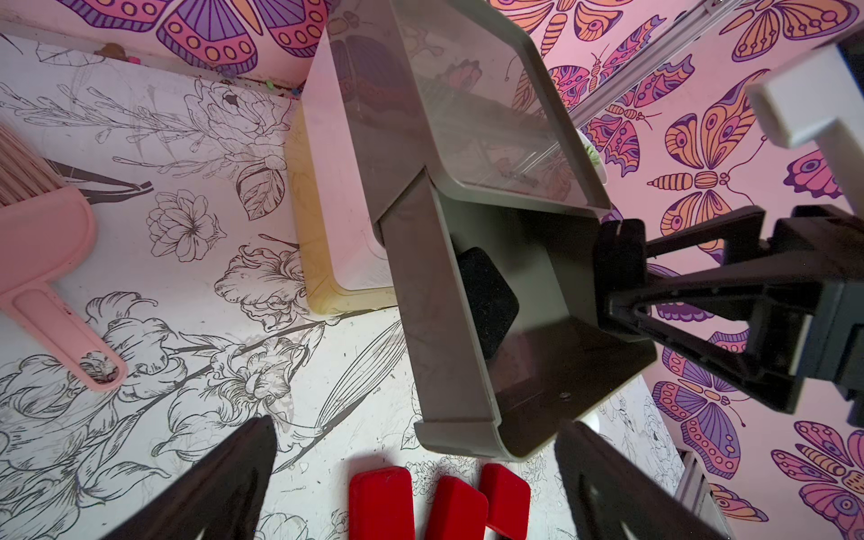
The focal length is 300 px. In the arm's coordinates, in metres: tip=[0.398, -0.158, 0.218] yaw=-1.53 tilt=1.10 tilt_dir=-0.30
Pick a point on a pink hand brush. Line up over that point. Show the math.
Pink hand brush: pixel (58, 212)
Where the gripper would land: (277, 447)
Offset right in the image ≈ -0.182 m
Offset up in the image ≈ 0.137 m
Image right, in the arm's axes = (cos(yaw), sin(yaw)) = (cos(-1.53), sin(-1.53)) = (0.041, -0.999)
Image up, in the arm's axes = (-sin(yaw), cos(yaw)) = (0.999, 0.041)
Move = offset right * image right + offset up * image up = -0.182 * (0.041, -0.999) + 0.137 * (0.999, 0.041) = (0.129, 0.187) m
New position = tip + move = (0.398, -0.158) + (0.129, 0.187) = (0.527, 0.029) m
Length of the move = sqrt(0.129^2 + 0.187^2) = 0.227 m
Lined up before the move (within 0.02 m)? 0.227 >= 0.02, so no
